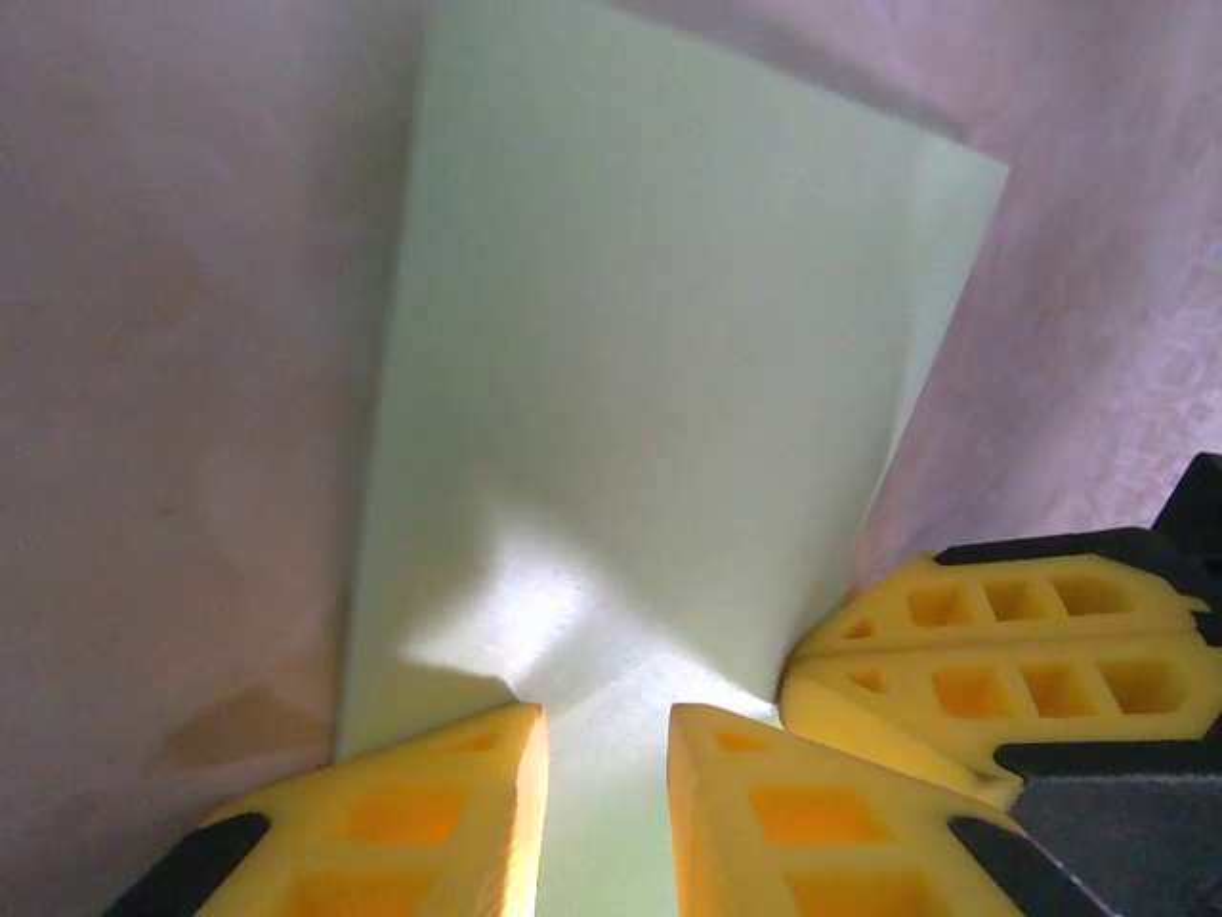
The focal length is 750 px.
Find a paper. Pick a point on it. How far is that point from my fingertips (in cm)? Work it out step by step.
Where the fingertips would meet: at (605, 739), depth ~ 9.4 cm
Paper: at (684, 268), depth ~ 8.3 cm
Forward = object depth - fingertip depth = 8.3 - 9.4 = -1.1 cm
Right of the fingertips ~ 0.9 cm
Down from the fingertips ~ -5.6 cm
Distance = sqrt(forward**2 + right**2 + down**2) = sqrt((-1.1)**2 + 0.9**2 + (-5.6)**2) = 5.8 cm
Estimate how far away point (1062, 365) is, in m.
0.181
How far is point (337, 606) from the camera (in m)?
0.068
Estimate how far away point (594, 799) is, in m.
0.108
